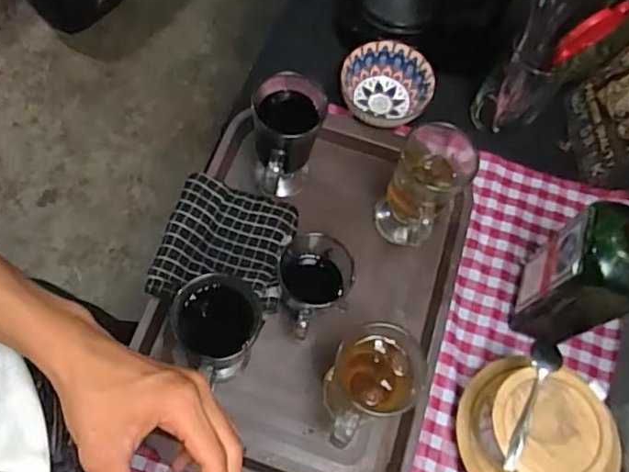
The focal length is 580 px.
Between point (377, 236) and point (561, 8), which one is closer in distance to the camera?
point (561, 8)

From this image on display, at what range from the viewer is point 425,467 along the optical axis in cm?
56.6

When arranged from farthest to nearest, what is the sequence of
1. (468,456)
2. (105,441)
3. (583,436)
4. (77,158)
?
(77,158), (468,456), (583,436), (105,441)

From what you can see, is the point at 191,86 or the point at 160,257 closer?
the point at 160,257

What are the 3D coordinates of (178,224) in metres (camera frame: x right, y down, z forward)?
(-0.146, -0.012, 0.606)

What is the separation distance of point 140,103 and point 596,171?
111.9 centimetres

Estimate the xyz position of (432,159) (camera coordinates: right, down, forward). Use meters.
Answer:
(0.118, -0.077, 0.587)

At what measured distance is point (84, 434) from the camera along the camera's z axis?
0.312 meters

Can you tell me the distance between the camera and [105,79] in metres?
1.434

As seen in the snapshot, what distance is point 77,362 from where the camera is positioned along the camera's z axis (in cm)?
32.1

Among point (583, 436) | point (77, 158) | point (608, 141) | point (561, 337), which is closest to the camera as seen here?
point (583, 436)

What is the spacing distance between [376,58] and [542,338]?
1.251 feet

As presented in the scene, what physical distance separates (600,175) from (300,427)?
449 mm

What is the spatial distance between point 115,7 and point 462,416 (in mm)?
1369

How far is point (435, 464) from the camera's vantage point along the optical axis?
1.873 ft

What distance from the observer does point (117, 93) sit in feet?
4.733

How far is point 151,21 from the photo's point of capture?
1.509 metres

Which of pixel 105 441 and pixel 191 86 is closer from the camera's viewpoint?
pixel 105 441

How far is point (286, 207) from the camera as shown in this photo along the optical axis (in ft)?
2.087

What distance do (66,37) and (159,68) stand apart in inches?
10.21

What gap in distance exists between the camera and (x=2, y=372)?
0.388 meters

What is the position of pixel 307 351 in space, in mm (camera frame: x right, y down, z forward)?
(-9, 121, 604)

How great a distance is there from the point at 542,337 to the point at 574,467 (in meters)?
0.173
